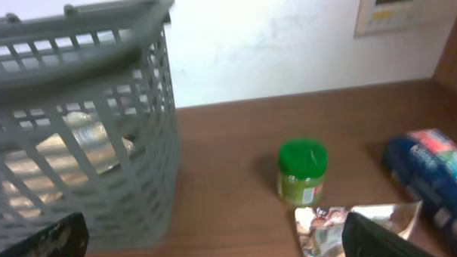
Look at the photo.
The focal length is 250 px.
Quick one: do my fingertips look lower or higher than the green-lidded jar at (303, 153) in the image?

lower

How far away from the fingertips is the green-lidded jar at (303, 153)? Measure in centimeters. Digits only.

26.5

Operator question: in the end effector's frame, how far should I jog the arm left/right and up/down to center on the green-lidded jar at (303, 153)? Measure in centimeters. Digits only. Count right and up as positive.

[11.5, -9.0]

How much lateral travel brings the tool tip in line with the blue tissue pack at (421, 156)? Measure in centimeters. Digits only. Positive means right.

28.4

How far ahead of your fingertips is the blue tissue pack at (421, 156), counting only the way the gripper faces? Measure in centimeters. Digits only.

22.7

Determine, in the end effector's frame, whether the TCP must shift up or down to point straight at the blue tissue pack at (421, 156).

down

